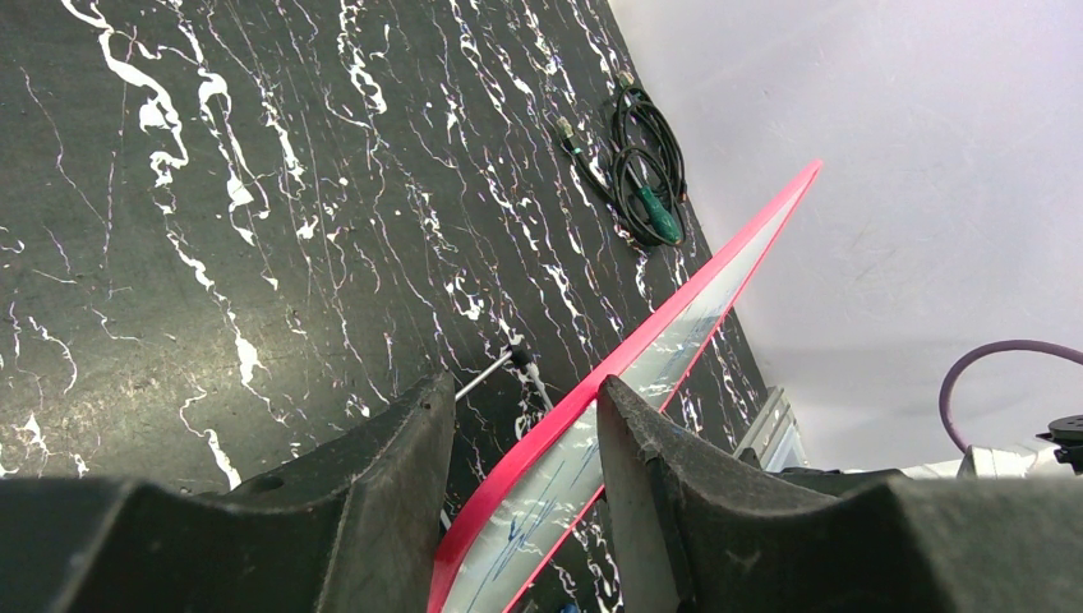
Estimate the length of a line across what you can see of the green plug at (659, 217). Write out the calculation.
Physical span: about 8.6 cm
Endpoints: (640, 188), (676, 242)
Span in the image = sqrt((676 - 640)^2 + (242 - 188)^2) = 65 px
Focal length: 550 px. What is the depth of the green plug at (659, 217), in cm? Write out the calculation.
Distance from the camera = focal length * physical span / span in the image = 550 * 8.6 / 65 = 72.8 cm
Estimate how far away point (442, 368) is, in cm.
43.7
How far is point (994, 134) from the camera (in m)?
0.662
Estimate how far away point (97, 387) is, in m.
0.276
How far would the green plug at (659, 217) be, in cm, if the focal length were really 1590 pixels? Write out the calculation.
Distance from the camera = focal length * physical span / span in the image = 1590 * 8.6 / 65 = 210.4 cm
